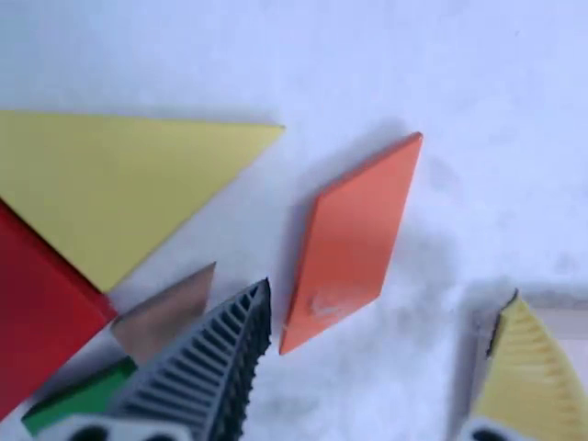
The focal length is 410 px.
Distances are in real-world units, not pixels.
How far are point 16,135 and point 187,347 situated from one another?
7.2 centimetres

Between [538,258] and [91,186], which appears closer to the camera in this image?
[91,186]

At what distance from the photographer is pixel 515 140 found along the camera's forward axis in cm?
12.5

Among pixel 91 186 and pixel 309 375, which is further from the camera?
pixel 309 375

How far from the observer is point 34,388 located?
12.1 cm

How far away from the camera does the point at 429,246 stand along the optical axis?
0.425ft

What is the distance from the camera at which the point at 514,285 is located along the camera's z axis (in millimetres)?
133

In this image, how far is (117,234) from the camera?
4.51 inches

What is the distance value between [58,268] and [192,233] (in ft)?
0.123

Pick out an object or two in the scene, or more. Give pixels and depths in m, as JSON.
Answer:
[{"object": "orange parallelogram", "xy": [354, 238], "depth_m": 0.122}, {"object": "large yellow triangle", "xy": [109, 185], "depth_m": 0.112}]

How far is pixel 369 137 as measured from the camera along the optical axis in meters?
0.123

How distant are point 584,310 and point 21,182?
0.167 m

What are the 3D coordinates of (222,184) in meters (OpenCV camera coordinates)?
(-0.020, -0.010, 0.114)

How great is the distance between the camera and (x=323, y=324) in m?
0.129

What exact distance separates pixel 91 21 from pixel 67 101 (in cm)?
2.3

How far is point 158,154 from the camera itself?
11.2 centimetres

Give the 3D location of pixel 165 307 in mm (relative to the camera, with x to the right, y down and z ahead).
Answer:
(-37, 25, 121)
